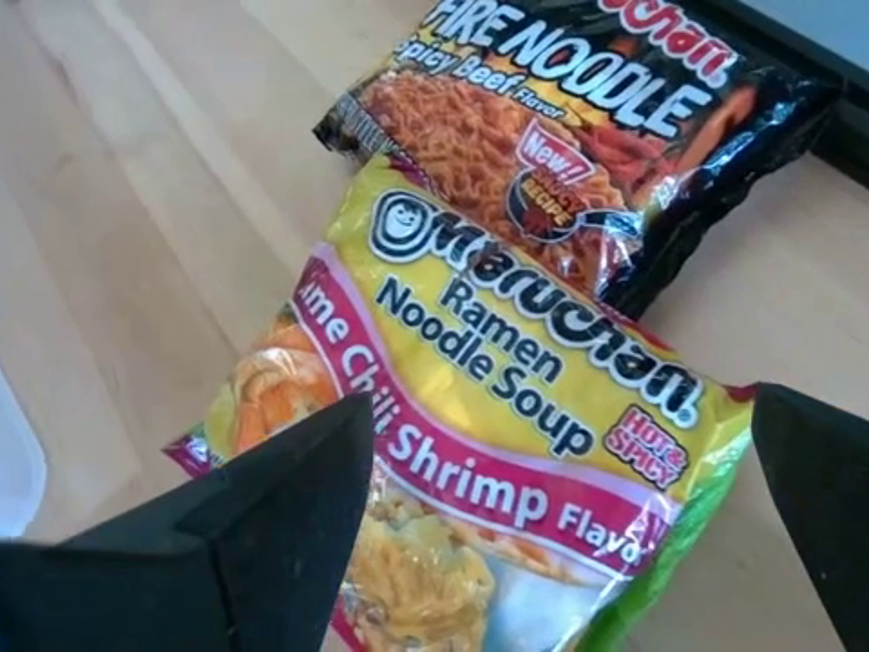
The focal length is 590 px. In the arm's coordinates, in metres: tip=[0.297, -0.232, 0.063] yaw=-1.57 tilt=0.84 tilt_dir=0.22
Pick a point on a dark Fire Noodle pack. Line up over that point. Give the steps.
Dark Fire Noodle pack: pixel (585, 109)
Spot straight below the gripper: (577, 460)
Error right in the image ≈ 0.008 m
Error up in the image ≈ 0.106 m
Image right, in the arm's axes = (cos(yaw), sin(yaw)) = (cos(-1.57), sin(-1.57)) = (0.001, -1.000)
Image up, in the arm's axes = (-sin(yaw), cos(yaw)) = (1.000, 0.001)
Move = error right × image right + error up × image up = 0.008 × (0.001, -1.000) + 0.106 × (1.000, 0.001) = (0.106, -0.008) m
Target = tip + move = (0.297, -0.232) + (0.106, -0.008) = (0.403, -0.240) m
Distance to move = √(0.106² + (-0.008)²) = 0.106 m
Lined up before the move (within 0.02 m)? 0.106 ≥ 0.02, so no
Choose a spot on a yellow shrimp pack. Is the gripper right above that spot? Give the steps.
Yellow shrimp pack: pixel (487, 460)
Spot straight below the gripper: (577, 460)
Error right in the image ≈ -0.022 m
Error up in the image ≈ 0.001 m
Image right, in the arm's axes = (cos(yaw), sin(yaw)) = (cos(-1.57), sin(-1.57)) = (0.001, -1.000)
Image up, in the arm's axes = (-sin(yaw), cos(yaw)) = (1.000, 0.001)
Move = error right × image right + error up × image up = -0.022 × (0.001, -1.000) + 0.001 × (1.000, 0.001) = (0.001, 0.022) m
Target = tip + move = (0.297, -0.232) + (0.001, 0.022) = (0.298, -0.210) m
Distance to move = √(0.001² + 0.022²) = 0.022 m
Lined up (within 0.02 m)? 0.022 ≥ 0.02, so no
